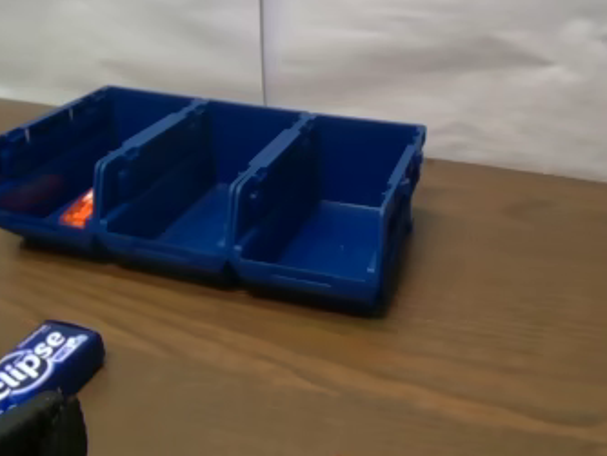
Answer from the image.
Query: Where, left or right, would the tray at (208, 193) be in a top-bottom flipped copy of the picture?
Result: left
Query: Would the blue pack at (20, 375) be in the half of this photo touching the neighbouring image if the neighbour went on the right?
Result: no
